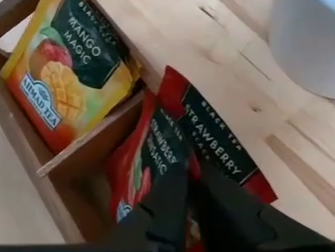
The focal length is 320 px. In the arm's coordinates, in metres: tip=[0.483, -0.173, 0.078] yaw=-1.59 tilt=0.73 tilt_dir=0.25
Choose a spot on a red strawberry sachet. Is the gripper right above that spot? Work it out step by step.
Red strawberry sachet: pixel (213, 143)
Spot straight below the gripper: (212, 197)
Gap right in the picture ~ 0.008 m
Gap up in the picture ~ 0.010 m
Picture right, in the arm's axes = (cos(yaw), sin(yaw)) = (cos(-1.59), sin(-1.59)) = (-0.019, -1.000)
Picture up, in the arm's axes = (-sin(yaw), cos(yaw)) = (1.000, -0.019)
Move = gap right * picture right + gap up * picture up = 0.008 * (-0.019, -1.000) + 0.010 * (1.000, -0.019) = (0.010, -0.008) m
Goal = tip + move = (0.483, -0.173) + (0.010, -0.008) = (0.493, -0.181) m
Distance to move = sqrt(0.010**2 + (-0.008)**2) = 0.013 m
Lined up (within 0.02 m)? 0.013 < 0.02, so yes
